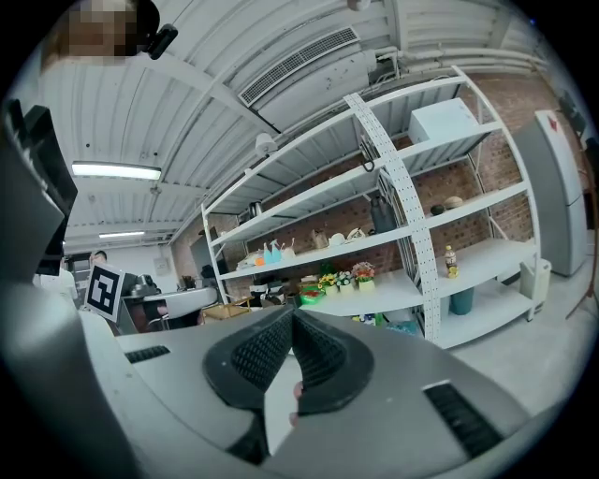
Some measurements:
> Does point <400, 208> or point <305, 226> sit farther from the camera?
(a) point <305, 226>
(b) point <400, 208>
a
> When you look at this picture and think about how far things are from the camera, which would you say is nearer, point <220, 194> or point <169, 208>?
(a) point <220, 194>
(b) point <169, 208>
a
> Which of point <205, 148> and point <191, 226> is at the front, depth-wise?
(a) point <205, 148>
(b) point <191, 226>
a
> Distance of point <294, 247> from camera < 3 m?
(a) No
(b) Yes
b
